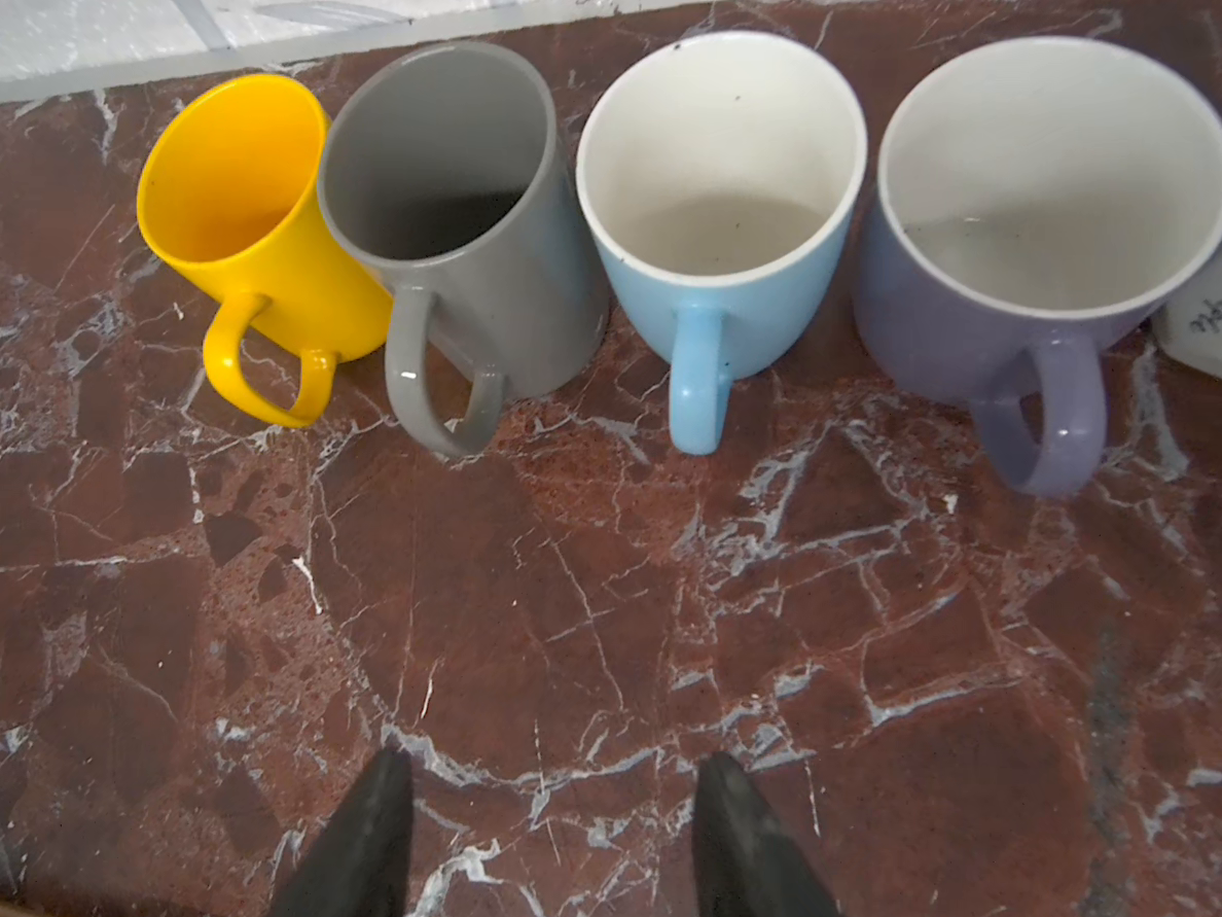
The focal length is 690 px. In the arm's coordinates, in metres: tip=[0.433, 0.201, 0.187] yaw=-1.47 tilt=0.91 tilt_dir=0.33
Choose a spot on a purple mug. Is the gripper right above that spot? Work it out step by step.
Purple mug: pixel (1057, 181)
Going straight down, the gripper lands at: (667, 736)
Error right in the image ≈ 0.149 m
Error up in the image ≈ 0.163 m
Image right, in the arm's axes = (cos(yaw), sin(yaw)) = (cos(-1.47), sin(-1.47)) = (0.101, -0.995)
Image up, in the arm's axes = (-sin(yaw), cos(yaw)) = (0.995, 0.101)
Move = error right * image right + error up * image up = 0.149 * (0.101, -0.995) + 0.163 * (0.995, 0.101) = (0.177, -0.132) m
Target = tip + move = (0.433, 0.201) + (0.177, -0.132) = (0.610, 0.069) m
Length of the move = sqrt(0.177^2 + (-0.132)^2) = 0.221 m
Lined up (within 0.02 m)? 0.221 >= 0.02, so no
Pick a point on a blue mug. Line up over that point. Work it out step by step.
Blue mug: pixel (722, 155)
Going straight down, the gripper lands at: (667, 736)
Error right in the image ≈ 0.041 m
Error up in the image ≈ 0.182 m
Image right, in the arm's axes = (cos(yaw), sin(yaw)) = (cos(-1.47), sin(-1.47)) = (0.101, -0.995)
Image up, in the arm's axes = (-sin(yaw), cos(yaw)) = (0.995, 0.101)
Move = error right * image right + error up * image up = 0.041 * (0.101, -0.995) + 0.182 * (0.995, 0.101) = (0.185, -0.022) m
Target = tip + move = (0.433, 0.201) + (0.185, -0.022) = (0.618, 0.179) m
Length of the move = sqrt(0.185^2 + (-0.022)^2) = 0.186 m
Lined up before moving (within 0.02 m)? 0.186 >= 0.02, so no
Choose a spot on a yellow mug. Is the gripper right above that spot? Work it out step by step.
Yellow mug: pixel (228, 215)
Going straight down, the gripper lands at: (667, 736)
Error right in the image ≈ -0.167 m
Error up in the image ≈ 0.194 m
Image right, in the arm's axes = (cos(yaw), sin(yaw)) = (cos(-1.47), sin(-1.47)) = (0.101, -0.995)
Image up, in the arm's axes = (-sin(yaw), cos(yaw)) = (0.995, 0.101)
Move = error right * image right + error up * image up = -0.167 * (0.101, -0.995) + 0.194 * (0.995, 0.101) = (0.176, 0.186) m
Target = tip + move = (0.433, 0.201) + (0.176, 0.186) = (0.609, 0.387) m
Length of the move = sqrt(0.176^2 + 0.186^2) = 0.256 m
Lined up (within 0.02 m)? 0.256 >= 0.02, so no
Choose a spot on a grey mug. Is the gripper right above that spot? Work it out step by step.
Grey mug: pixel (447, 194)
Going straight down, the gripper lands at: (667, 736)
Error right in the image ≈ -0.064 m
Error up in the image ≈ 0.181 m
Image right, in the arm's axes = (cos(yaw), sin(yaw)) = (cos(-1.47), sin(-1.47)) = (0.101, -0.995)
Image up, in the arm's axes = (-sin(yaw), cos(yaw)) = (0.995, 0.101)
Move = error right * image right + error up * image up = -0.064 * (0.101, -0.995) + 0.181 * (0.995, 0.101) = (0.174, 0.082) m
Target = tip + move = (0.433, 0.201) + (0.174, 0.082) = (0.607, 0.283) m
Length of the move = sqrt(0.174^2 + 0.082^2) = 0.192 m
Lined up (within 0.02 m)? 0.192 >= 0.02, so no
